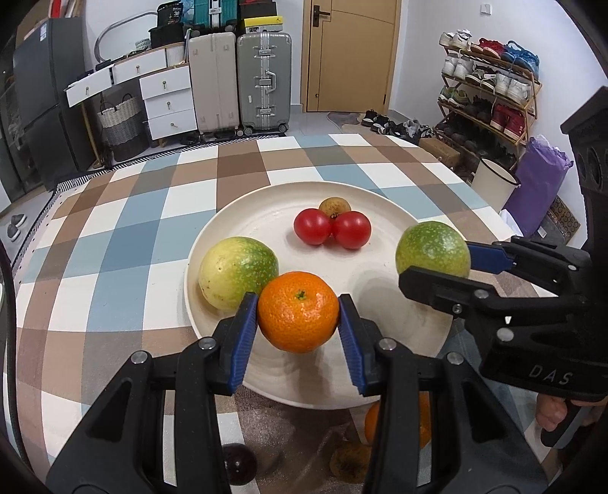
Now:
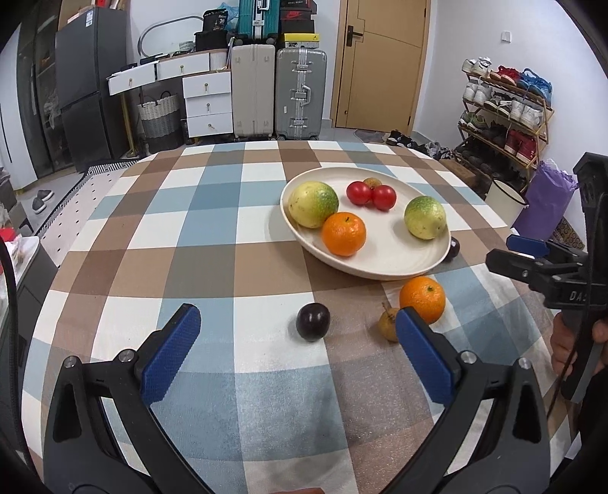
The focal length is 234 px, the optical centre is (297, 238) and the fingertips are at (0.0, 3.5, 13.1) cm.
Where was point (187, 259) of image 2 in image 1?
[96, 351]
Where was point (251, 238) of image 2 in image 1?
[162, 320]
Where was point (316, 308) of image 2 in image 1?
[235, 455]
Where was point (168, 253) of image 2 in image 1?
[79, 341]
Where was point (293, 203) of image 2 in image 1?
[204, 288]
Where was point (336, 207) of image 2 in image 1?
[275, 273]
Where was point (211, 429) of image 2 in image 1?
out of view
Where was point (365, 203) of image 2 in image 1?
[323, 241]
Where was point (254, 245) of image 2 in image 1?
[164, 333]
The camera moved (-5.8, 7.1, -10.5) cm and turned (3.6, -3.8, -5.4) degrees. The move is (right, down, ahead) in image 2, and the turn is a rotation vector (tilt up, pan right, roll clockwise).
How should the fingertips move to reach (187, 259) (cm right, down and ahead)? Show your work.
Same point in image 1: (96, 351)
Lens distortion: too large to triangulate
Estimated depth ≈ 24.5 cm
Right of the camera ≈ -12.5 cm
Down from the camera ≈ 2.4 cm
From the fingertips = (right, down, depth) − fingertips = (-12.5, 2.4, 24.5) − (0.0, 3.5, 13.1) = (-12.5, -1.1, 11.4) cm
Between the fingers? no
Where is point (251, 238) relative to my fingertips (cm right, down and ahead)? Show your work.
Same point in image 1: (162, 320)
Lens distortion: too large to triangulate
Estimated depth ≈ 27.8 cm
Right of the camera = (x − centre x) × depth ÷ focal length = (251 − 297) × 27.8 ÷ 234 = -5.5 cm
Down from the camera = (y − centre y) × depth ÷ focal length = (238 − 238) × 27.8 ÷ 234 = 0.0 cm
From the fingertips = (right, down, depth) − fingertips = (-5.5, 0.0, 27.8) − (0.0, 3.5, 13.1) = (-5.5, -3.5, 14.7) cm
Between the fingers? no
